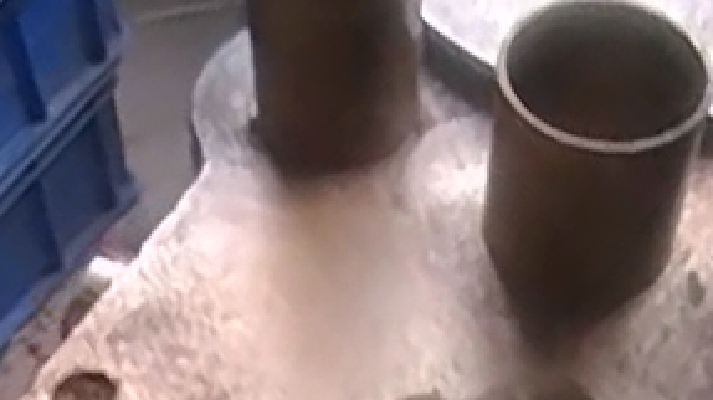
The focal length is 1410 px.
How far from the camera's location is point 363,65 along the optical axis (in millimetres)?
524

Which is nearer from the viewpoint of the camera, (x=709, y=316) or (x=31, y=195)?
(x=709, y=316)

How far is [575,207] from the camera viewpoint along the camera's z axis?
19.38 inches

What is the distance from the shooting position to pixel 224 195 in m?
0.539

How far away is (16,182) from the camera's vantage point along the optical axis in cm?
95.9

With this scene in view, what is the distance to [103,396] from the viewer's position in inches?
19.25

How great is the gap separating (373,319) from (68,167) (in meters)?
0.550

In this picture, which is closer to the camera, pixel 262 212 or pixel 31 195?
pixel 262 212

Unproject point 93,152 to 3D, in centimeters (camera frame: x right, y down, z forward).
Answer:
(-19.2, -3.4, 102.7)

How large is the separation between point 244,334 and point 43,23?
1.525 feet

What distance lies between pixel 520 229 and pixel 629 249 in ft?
0.127

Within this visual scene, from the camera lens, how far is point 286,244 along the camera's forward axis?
530mm

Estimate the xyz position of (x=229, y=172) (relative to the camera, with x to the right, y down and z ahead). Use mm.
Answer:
(-49, -11, 545)

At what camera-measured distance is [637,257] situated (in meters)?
0.494

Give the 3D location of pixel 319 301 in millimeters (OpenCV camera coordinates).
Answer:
(-14, 37, 512)

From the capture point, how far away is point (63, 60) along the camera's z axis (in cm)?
95.1

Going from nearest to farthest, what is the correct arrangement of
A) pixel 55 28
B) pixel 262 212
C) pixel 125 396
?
pixel 125 396 → pixel 262 212 → pixel 55 28

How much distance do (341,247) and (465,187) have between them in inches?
2.15

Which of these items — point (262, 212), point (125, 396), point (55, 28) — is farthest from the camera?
point (55, 28)

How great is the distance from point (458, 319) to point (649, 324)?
67mm

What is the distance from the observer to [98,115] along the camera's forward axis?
1026mm

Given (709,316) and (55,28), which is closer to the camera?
(709,316)

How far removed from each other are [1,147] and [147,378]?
1.577ft
